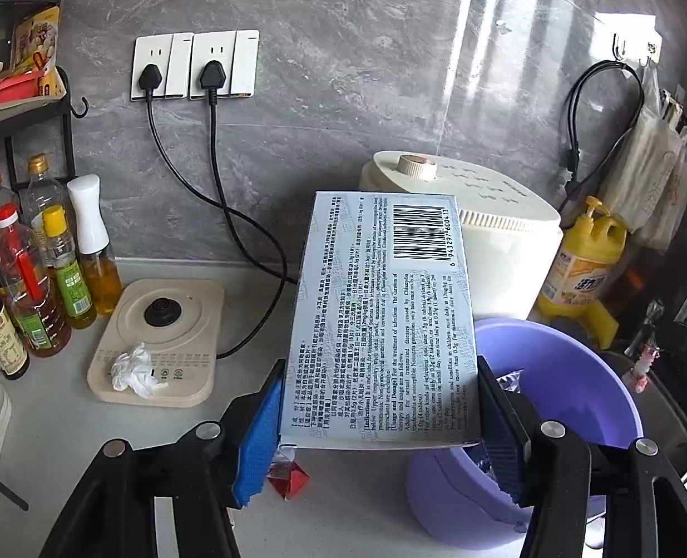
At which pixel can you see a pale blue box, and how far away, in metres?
[379,322], 0.105 metres

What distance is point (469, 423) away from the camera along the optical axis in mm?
91

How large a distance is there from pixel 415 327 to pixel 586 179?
585mm

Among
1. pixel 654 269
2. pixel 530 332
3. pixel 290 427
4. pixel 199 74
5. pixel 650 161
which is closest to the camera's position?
pixel 290 427

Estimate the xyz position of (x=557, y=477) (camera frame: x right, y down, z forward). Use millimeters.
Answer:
(40, 39, 48)

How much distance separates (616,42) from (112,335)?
89.6 centimetres

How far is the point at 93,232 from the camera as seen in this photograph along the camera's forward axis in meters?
0.382

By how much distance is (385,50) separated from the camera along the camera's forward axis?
0.361m

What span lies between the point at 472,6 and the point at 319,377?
483mm

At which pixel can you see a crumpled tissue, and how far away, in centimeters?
(137, 372), 31.6 centimeters

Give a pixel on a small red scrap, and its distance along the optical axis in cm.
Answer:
[290, 477], 27.2 cm

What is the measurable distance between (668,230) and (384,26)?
632 millimetres

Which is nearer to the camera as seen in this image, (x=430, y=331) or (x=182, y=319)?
(x=430, y=331)

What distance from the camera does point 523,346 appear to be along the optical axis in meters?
0.286

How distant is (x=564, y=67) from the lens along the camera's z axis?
0.368m

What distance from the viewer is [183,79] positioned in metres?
0.343

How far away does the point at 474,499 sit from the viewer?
15.7cm

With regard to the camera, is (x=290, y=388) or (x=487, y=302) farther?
(x=487, y=302)

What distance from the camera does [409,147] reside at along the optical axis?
1.445 ft

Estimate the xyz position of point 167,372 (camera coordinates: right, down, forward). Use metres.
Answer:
(-0.208, 0.108, 0.353)
